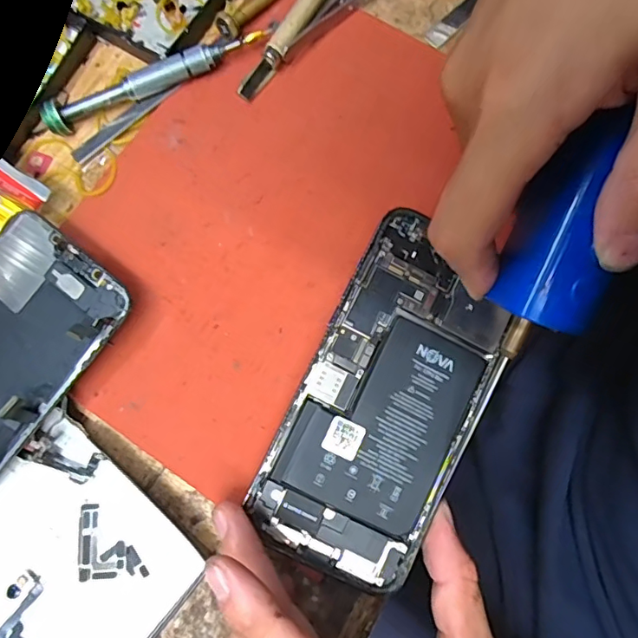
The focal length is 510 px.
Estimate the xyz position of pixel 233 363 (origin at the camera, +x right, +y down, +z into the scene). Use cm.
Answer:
(-4.1, 2.1, 24.3)

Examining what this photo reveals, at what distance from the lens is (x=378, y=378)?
22.9cm

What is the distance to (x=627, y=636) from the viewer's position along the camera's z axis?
31.9cm

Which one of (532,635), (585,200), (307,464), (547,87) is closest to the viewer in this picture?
(547,87)

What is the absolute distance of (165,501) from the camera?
236mm

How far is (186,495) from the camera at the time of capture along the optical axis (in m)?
0.236

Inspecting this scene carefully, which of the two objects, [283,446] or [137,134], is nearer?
[283,446]

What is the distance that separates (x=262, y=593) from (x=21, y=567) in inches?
5.15

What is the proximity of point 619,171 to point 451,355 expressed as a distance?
0.343ft

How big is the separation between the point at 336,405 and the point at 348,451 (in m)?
0.020

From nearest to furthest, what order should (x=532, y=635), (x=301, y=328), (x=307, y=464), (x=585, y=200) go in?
(x=585, y=200) < (x=307, y=464) < (x=301, y=328) < (x=532, y=635)

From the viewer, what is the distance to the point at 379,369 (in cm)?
22.9

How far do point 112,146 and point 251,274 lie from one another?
0.345ft

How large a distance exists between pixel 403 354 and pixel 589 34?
137mm

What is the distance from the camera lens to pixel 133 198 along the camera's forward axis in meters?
0.261

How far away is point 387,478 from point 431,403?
0.039 metres

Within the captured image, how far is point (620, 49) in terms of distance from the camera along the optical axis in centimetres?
12.9

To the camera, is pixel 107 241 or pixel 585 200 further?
pixel 107 241

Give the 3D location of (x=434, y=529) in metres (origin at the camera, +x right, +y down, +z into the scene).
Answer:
(0.050, 0.091, 0.221)

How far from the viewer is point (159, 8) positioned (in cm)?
28.4

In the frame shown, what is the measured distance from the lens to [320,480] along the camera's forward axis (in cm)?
22.1

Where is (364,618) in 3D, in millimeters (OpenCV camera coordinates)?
(20, 131, 223)

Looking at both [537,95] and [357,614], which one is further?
[357,614]
